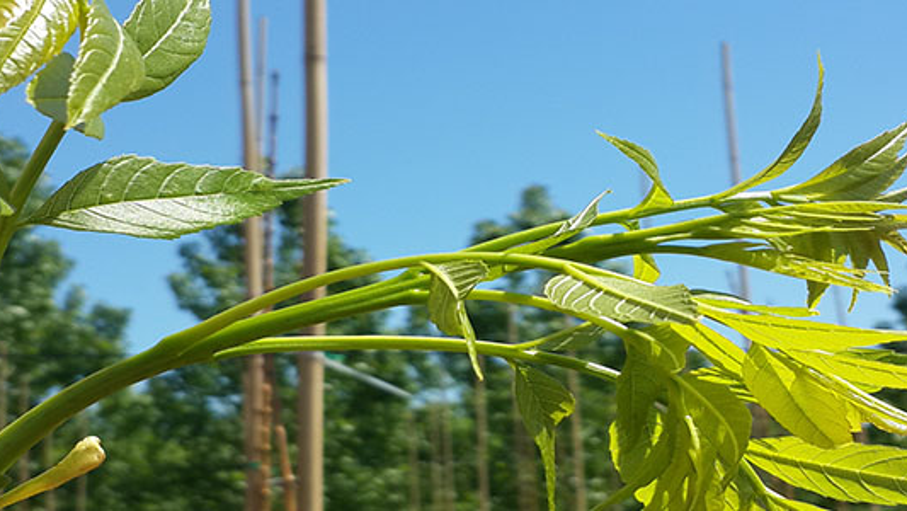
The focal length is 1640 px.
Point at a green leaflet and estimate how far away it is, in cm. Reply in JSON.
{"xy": [165, 196], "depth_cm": 40.8}
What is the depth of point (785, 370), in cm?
39.5
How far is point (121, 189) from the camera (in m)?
0.406
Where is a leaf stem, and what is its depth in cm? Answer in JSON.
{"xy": [416, 346], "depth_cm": 42.8}
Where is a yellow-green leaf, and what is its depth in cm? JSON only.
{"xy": [824, 331], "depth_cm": 39.1}
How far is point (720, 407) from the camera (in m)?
0.396
